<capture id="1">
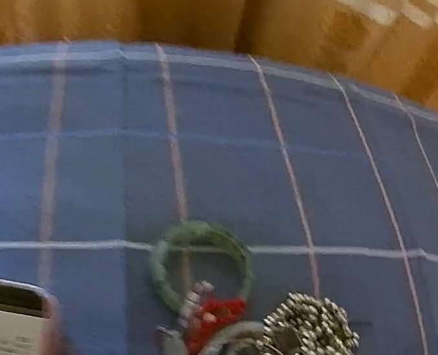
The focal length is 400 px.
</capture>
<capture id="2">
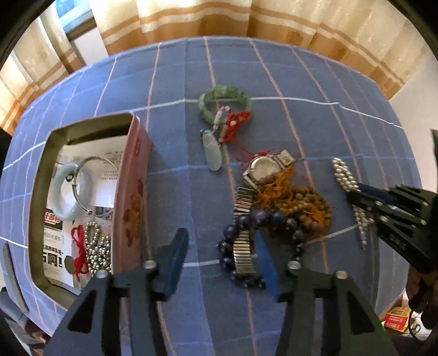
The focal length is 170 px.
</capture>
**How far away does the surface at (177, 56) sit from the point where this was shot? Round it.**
The distance from the camera to the surface at (177, 56) is 21 cm.

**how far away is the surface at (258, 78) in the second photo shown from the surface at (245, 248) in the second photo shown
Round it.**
The Euclidean distance from the surface at (245, 248) in the second photo shown to the surface at (258, 78) in the second photo shown measures 23 cm.

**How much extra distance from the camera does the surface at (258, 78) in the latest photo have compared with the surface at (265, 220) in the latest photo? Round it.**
With the surface at (265, 220) in the latest photo set to zero depth, the surface at (258, 78) in the latest photo sits at 7 cm.

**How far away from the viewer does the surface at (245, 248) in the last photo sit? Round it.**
The range from the camera to the surface at (245, 248) in the last photo is 14 cm.

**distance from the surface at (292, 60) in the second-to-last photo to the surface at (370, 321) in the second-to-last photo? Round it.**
As the crow flies, the surface at (292, 60) in the second-to-last photo to the surface at (370, 321) in the second-to-last photo is 63 cm.

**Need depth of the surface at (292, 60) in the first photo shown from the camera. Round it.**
The depth of the surface at (292, 60) in the first photo shown is 79 cm.

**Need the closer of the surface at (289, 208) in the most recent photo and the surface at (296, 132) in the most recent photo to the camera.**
Of the surface at (289, 208) in the most recent photo and the surface at (296, 132) in the most recent photo, the lower depth value goes to the surface at (289, 208) in the most recent photo.

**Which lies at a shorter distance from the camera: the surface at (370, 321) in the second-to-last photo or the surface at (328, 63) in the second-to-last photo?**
For the surface at (370, 321) in the second-to-last photo versus the surface at (328, 63) in the second-to-last photo, closer to the camera is the surface at (370, 321) in the second-to-last photo.

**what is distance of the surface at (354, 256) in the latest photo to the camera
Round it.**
The depth of the surface at (354, 256) in the latest photo is 15 cm.

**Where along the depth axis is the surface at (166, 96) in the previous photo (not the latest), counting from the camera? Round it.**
The picture puts the surface at (166, 96) in the previous photo (not the latest) at a depth of 33 cm.

